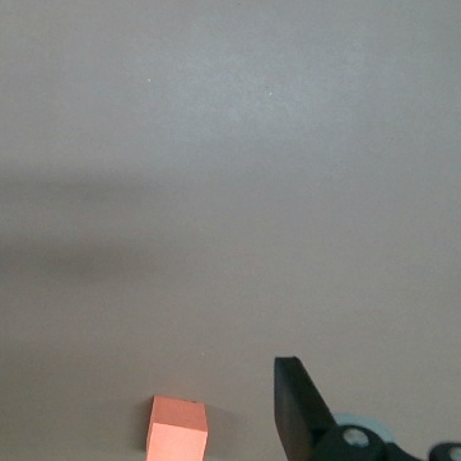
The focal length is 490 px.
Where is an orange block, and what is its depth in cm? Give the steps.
Pixel: (178, 431)
Edges: (149, 433), (205, 442)
Apparent span = √((205 - 149)² + (442 - 433)²) = 57 px
True span ≈ 6.4 cm
Distance from the camera = focal length · true span / apparent span = 490 · 6.4 / 57 = 55.0 cm
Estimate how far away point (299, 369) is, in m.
0.139
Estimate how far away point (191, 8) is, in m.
0.539
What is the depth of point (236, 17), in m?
0.540
